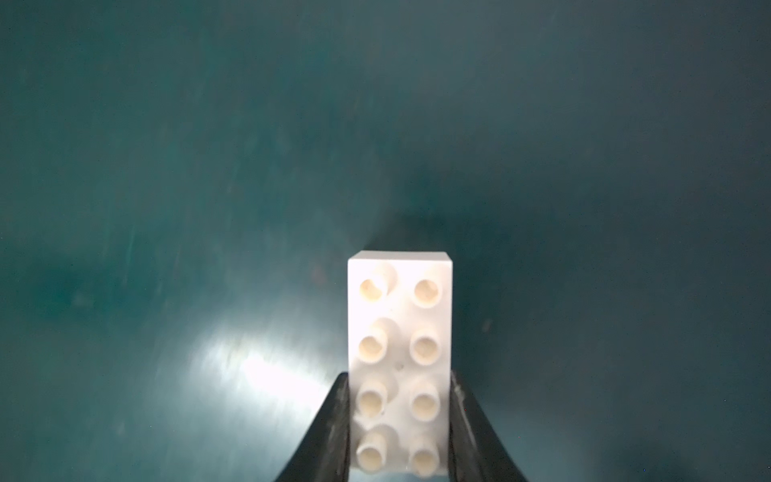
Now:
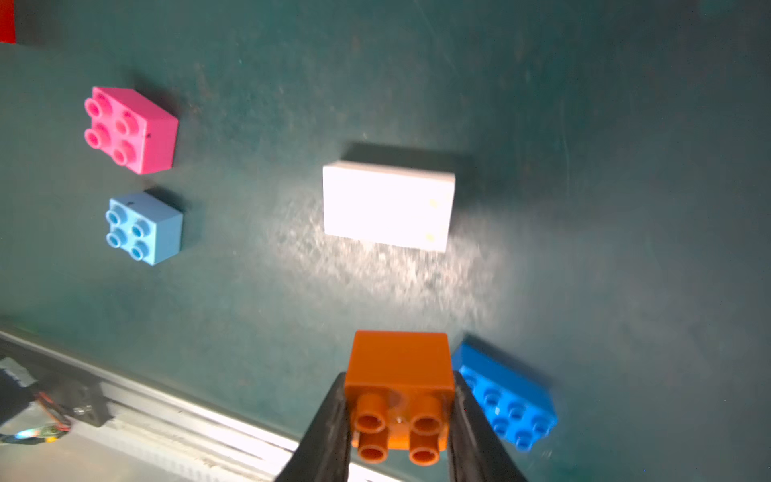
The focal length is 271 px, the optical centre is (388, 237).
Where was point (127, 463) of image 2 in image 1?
out of view
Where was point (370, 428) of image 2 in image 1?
moved
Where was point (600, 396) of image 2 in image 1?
out of view
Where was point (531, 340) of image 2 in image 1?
out of view
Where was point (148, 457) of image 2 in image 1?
out of view
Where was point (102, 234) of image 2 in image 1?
out of view
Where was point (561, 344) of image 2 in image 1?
out of view
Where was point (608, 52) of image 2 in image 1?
out of view
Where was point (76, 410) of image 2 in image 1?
out of view
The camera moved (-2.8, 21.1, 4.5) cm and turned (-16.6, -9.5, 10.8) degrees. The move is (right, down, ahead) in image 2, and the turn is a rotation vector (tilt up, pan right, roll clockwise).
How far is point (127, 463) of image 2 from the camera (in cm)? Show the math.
Match in image 1: out of view, so can't triangulate
Depth by eye ~ 35.3 cm
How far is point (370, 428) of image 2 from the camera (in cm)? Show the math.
Match in image 1: it moved, so can't triangulate
Depth by eye ~ 7.8 cm
